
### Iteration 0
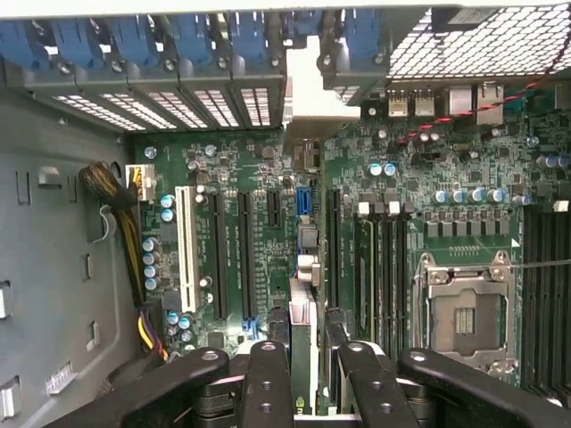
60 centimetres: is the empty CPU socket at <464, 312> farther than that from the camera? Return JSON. {"result": false}

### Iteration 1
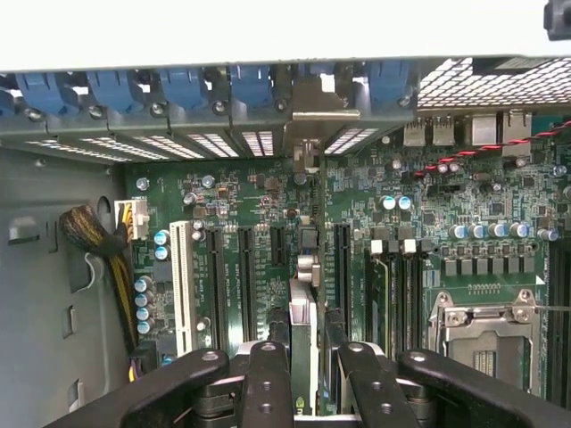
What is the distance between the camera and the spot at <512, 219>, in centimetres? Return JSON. {"result_cm": 23.0}
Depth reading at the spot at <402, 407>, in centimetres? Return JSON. {"result_cm": 7.5}
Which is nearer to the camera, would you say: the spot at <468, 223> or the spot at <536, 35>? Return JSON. {"result": "spot at <536, 35>"}
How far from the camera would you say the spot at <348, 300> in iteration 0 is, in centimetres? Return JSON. {"result_cm": 25.3}

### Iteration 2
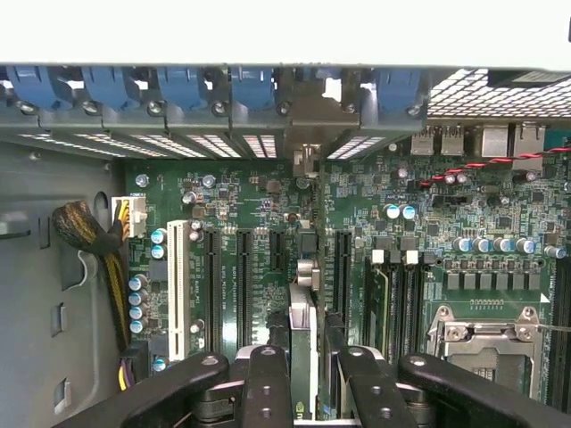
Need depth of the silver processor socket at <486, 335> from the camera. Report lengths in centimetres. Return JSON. {"result_cm": 22.4}
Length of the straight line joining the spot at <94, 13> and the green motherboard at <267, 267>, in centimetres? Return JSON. {"result_cm": 17.4}
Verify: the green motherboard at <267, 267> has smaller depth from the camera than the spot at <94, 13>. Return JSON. {"result": false}
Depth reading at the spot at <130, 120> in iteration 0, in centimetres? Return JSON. {"result_cm": 20.1}
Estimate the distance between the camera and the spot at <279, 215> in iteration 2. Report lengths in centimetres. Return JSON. {"result_cm": 22.1}
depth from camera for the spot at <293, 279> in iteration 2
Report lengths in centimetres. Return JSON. {"result_cm": 22.4}
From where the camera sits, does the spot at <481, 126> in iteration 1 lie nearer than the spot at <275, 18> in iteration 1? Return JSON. {"result": false}
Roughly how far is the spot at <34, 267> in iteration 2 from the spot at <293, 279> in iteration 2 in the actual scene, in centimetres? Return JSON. {"result_cm": 13.7}
